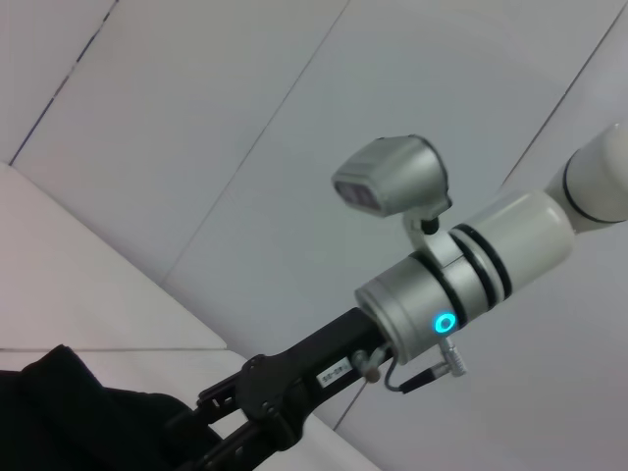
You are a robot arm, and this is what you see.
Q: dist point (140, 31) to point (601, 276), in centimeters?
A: Looks like 84.0 cm.
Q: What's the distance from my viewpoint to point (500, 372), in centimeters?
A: I'd say 83.3 cm.
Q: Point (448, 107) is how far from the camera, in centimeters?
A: 89.9 cm or so.
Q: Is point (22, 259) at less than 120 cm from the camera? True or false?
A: true
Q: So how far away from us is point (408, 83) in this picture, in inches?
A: Maybe 36.2 in.
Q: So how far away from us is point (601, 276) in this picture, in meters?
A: Somewhere near 0.815 m.
